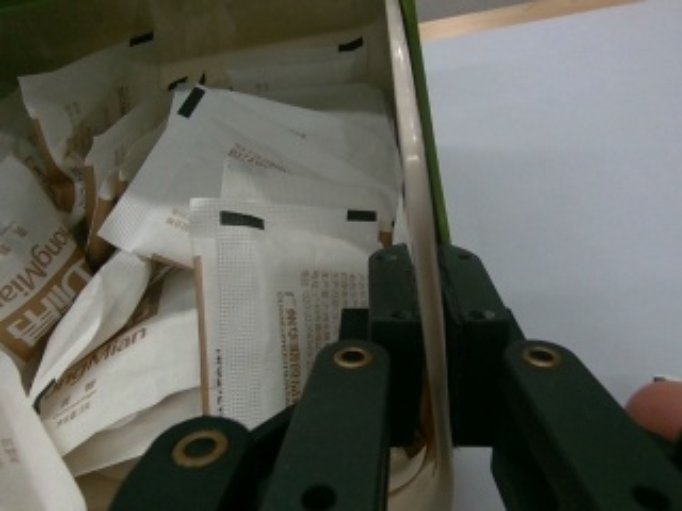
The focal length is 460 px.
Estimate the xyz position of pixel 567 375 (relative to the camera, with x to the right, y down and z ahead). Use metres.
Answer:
(0.032, 0.017, 0.062)

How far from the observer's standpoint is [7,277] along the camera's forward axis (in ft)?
0.392

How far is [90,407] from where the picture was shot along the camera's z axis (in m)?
0.105

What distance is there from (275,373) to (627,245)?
0.503 ft

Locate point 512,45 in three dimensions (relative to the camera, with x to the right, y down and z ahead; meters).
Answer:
(0.120, -0.147, 0.314)

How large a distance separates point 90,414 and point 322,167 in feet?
0.265

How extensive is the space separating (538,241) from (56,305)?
17.0 centimetres

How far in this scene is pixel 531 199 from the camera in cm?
20.5

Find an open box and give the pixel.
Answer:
(416, 192)

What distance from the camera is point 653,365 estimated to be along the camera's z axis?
140 mm

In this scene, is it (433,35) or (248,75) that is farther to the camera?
(433,35)

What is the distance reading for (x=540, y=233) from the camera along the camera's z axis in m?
0.190

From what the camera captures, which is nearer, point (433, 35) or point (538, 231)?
point (538, 231)

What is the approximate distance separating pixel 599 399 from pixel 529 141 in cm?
20.6

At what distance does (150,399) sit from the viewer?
0.104 metres

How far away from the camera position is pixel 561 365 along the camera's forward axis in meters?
0.064

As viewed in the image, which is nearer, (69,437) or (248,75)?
(69,437)

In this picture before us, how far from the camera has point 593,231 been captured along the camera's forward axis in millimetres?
183
